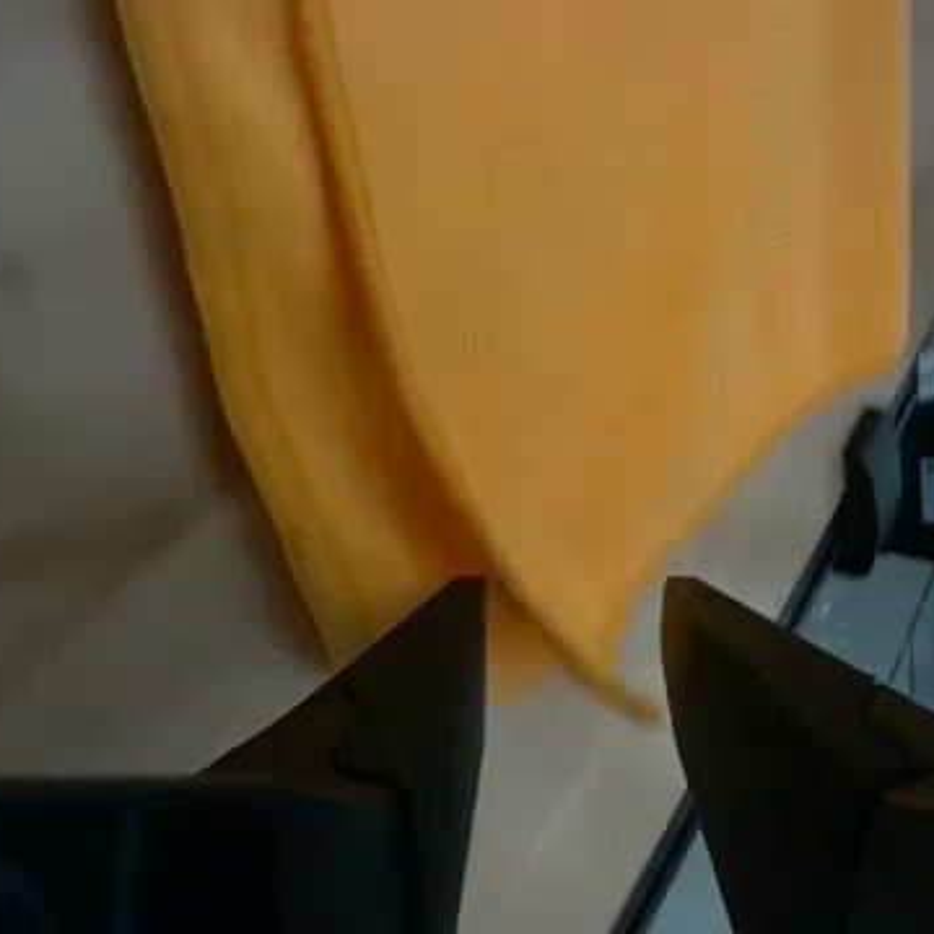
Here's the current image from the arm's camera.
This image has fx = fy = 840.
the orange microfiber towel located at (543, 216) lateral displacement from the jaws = left 0.5 cm
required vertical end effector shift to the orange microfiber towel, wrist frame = up 4.9 cm
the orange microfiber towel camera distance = 12.2 cm
